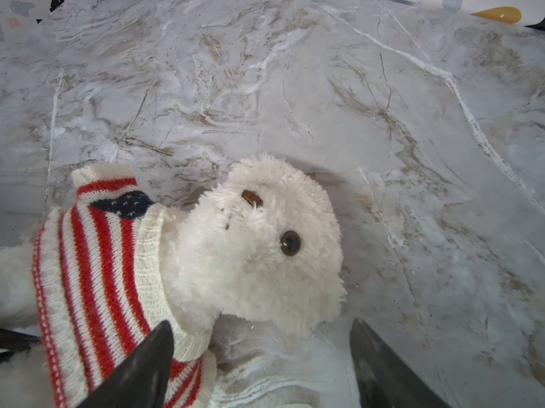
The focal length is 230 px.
Operator: Verify: the spot at x=299, y=81 has smaller depth from the camera than the spot at x=328, y=236. (Y/N)
Robot: N
Operator: How far back from the lens is the spot at x=98, y=169?
Robot: 0.18 m
Operator: I need to know: is the spot at x=274, y=28 over 0.81 m from the camera? (Y/N)
Robot: N
Operator: Could you check if the spot at x=121, y=129 is closer to the camera than 0.19 m? (Y/N)
Robot: N
